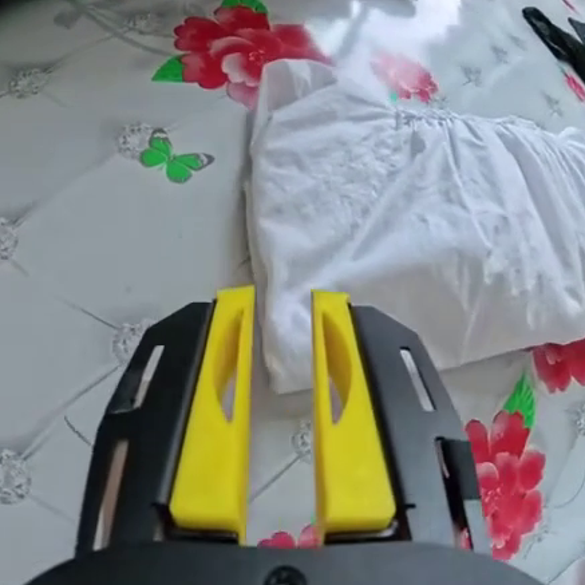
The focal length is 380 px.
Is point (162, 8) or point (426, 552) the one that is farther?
point (162, 8)

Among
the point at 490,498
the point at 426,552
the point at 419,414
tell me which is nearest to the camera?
the point at 426,552

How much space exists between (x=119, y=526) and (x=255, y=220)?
0.220 meters

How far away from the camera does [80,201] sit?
0.242m

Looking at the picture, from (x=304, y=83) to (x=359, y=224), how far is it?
136 mm

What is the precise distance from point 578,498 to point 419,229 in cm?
35.6

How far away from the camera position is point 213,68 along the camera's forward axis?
30.7 centimetres

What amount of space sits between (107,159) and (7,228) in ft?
0.297

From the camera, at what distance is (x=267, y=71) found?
291 mm

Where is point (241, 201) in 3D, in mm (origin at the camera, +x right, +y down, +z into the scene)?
(-39, -69, 280)

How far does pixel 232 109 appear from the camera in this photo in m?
0.301

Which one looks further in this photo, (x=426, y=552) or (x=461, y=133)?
(x=461, y=133)

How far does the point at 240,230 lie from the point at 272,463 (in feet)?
0.545

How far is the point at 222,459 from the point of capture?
71 millimetres

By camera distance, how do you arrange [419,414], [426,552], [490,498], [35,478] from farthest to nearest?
[490,498], [35,478], [419,414], [426,552]

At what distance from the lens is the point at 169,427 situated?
0.246 feet

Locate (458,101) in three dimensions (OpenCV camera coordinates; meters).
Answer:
(0.207, -0.238, 0.408)

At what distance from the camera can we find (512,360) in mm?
321

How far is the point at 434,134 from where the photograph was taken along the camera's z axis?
1.005 feet

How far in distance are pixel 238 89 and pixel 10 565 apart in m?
0.414

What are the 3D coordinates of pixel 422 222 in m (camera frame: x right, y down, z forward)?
(0.097, -0.052, 0.268)

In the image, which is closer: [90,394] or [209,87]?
[90,394]

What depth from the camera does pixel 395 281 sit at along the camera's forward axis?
25.5 centimetres
